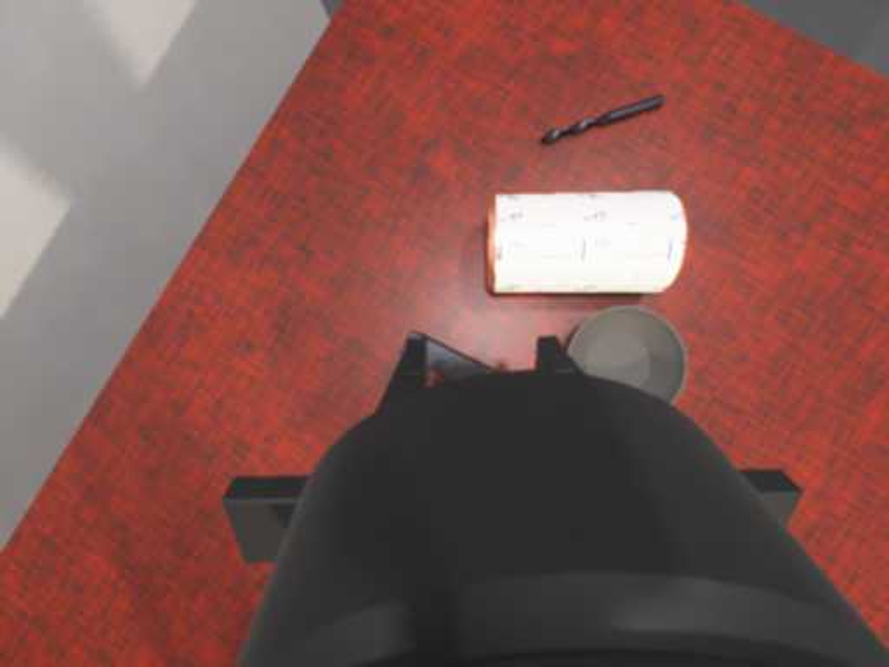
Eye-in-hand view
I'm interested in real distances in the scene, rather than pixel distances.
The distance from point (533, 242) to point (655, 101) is 0.16m.
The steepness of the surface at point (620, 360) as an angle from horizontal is 0°.
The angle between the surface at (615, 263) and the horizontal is 36°.
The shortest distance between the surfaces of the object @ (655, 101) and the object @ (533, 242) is 0.06m.
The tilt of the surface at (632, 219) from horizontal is 12°.
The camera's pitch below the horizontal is 85°.
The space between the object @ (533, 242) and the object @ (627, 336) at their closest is 0.01m.
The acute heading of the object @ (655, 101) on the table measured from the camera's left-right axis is 17°.
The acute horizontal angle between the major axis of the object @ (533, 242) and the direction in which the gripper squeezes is 1°.
